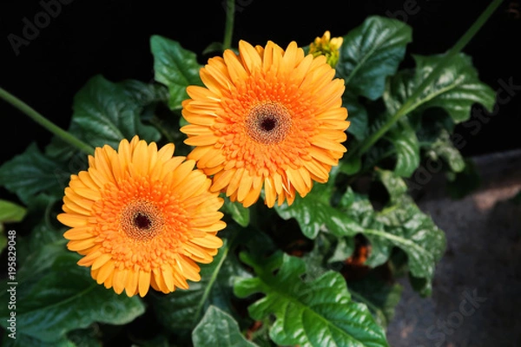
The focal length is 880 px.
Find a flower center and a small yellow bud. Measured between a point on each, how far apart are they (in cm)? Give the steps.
Flower center: at (268, 123), depth: about 51.2 cm
Small yellow bud: at (326, 48), depth: about 53.8 cm
Gap in the image plane: about 6.0 cm
Depth gap = 53.8 - 51.2 = 2.6 cm
Straight-line distance = sqrt(gap in the image plane^2 + depth gap^2) = sqrt(6.0^2 + 2.6^2) = 6.5 cm
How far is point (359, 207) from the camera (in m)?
0.68
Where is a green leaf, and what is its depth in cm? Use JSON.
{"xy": [397, 228], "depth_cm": 69.6}
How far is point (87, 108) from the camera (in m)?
0.66
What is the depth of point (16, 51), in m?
0.68
